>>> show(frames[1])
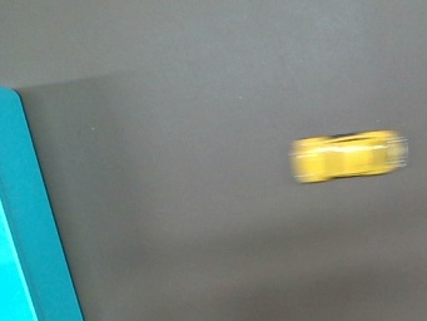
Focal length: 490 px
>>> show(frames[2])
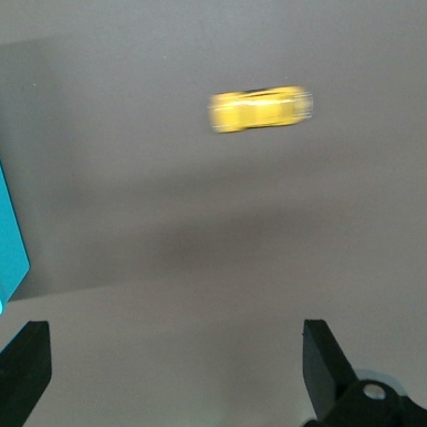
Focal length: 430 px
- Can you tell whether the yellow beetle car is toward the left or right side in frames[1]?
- Right
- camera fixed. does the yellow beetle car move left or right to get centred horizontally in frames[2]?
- Left
